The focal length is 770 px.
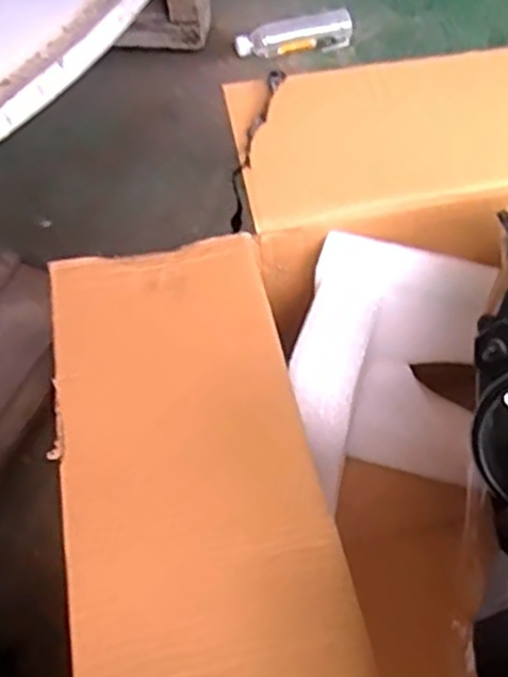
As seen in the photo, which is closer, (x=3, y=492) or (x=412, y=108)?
(x=412, y=108)

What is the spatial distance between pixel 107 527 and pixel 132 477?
3.7 centimetres

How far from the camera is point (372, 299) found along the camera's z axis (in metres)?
0.618

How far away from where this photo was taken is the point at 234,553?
1.546 ft

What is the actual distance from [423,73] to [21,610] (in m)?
0.651

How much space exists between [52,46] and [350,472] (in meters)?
0.509

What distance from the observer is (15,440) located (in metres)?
0.875

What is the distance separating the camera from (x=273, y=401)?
21.22 inches

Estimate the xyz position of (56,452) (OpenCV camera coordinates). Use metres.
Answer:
(-0.128, 0.074, 0.507)

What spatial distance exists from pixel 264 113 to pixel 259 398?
0.917 feet

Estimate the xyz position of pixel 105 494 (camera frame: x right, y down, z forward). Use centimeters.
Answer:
(-9.3, 9.8, 49.2)

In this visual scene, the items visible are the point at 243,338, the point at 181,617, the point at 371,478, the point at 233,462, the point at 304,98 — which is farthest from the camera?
the point at 371,478

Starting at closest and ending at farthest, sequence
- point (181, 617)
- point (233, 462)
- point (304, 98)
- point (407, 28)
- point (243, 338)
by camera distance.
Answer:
point (181, 617) → point (233, 462) → point (243, 338) → point (304, 98) → point (407, 28)

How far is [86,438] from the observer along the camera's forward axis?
516mm

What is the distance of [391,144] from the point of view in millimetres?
705

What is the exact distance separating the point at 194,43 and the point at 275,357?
941 mm

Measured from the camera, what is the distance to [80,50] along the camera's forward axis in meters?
0.607

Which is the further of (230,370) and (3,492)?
(3,492)

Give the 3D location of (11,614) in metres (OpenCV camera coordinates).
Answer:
(-0.238, 0.270, 0.775)

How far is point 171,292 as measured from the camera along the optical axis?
1.961 ft

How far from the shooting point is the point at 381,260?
63.4cm

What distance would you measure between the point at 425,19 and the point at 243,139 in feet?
2.971

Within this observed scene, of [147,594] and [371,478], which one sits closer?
[147,594]
